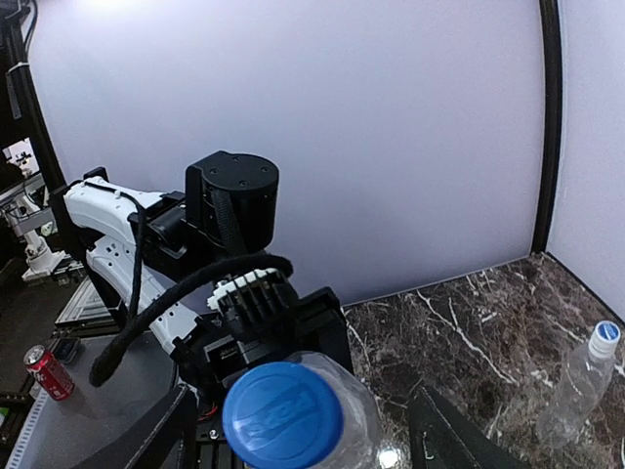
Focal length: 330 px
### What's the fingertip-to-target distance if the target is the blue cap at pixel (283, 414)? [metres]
That's about 0.020 m.

